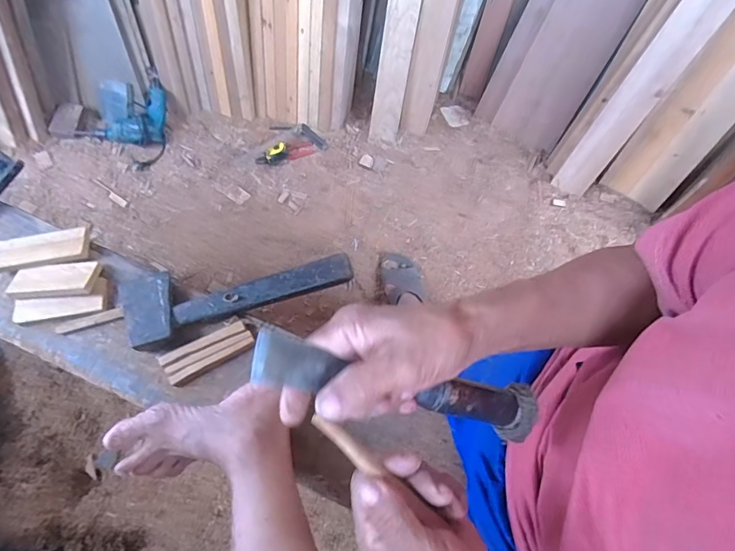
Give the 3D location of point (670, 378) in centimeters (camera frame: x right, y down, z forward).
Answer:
(18.7, 6.4, 27.6)

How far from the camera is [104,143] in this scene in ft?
4.800

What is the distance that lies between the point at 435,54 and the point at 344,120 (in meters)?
0.355

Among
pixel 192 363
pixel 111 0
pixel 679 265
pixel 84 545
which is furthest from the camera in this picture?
pixel 111 0

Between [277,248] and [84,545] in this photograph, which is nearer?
[84,545]

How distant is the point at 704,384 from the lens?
0.249 m

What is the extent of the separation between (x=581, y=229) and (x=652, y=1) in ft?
1.987

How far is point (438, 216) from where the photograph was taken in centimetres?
139.6

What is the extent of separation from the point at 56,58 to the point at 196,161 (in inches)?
19.74

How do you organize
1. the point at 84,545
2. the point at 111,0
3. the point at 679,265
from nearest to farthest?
1. the point at 679,265
2. the point at 84,545
3. the point at 111,0

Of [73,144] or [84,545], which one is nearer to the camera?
[84,545]

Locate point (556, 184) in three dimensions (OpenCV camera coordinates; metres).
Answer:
(0.600, -0.287, 1.427)

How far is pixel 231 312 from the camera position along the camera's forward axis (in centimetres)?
66.4

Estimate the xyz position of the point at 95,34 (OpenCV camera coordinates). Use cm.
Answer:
(-82.0, -72.9, 139.7)

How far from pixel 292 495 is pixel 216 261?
95.8 cm

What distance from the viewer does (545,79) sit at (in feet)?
4.851

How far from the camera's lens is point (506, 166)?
1479mm

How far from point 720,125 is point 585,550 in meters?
1.315

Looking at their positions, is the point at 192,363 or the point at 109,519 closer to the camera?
the point at 192,363

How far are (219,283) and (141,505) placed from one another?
0.587m

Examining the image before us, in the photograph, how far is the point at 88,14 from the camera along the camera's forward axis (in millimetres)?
1370

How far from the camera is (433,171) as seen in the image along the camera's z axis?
1445 millimetres

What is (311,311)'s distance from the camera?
1.307 meters
